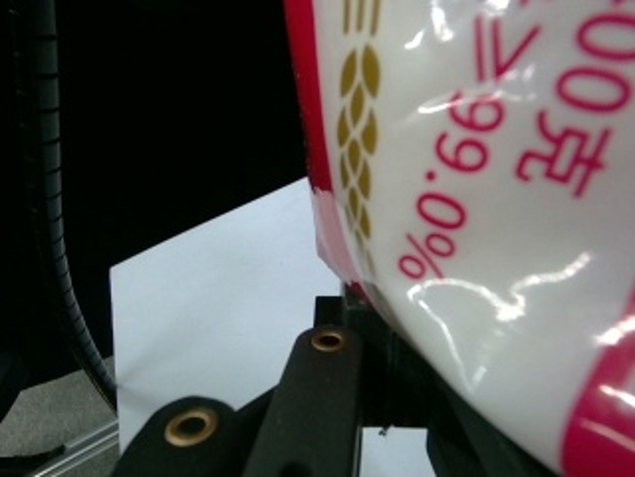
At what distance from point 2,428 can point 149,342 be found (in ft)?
4.53

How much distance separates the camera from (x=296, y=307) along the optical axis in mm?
300

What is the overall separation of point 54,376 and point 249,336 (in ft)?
3.74

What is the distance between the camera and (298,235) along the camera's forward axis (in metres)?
0.38

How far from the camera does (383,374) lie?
8.4 cm

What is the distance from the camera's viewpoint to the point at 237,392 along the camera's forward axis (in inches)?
9.91

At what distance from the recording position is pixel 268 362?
26.4 centimetres

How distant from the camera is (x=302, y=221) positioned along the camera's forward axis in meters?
0.40

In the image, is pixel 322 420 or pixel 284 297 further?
pixel 284 297

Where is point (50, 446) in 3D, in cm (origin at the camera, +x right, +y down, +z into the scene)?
(-72.9, 56.8, 119.9)

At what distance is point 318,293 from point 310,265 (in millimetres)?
37

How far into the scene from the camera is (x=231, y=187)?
2.569 feet

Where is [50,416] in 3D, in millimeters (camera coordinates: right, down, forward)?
(-787, 525, 1295)

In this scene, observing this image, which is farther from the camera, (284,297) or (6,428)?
(6,428)

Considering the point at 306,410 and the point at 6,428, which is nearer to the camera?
the point at 306,410

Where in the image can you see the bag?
(550, 199)

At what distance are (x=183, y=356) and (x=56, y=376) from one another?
1.11 meters

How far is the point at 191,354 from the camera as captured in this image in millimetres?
292
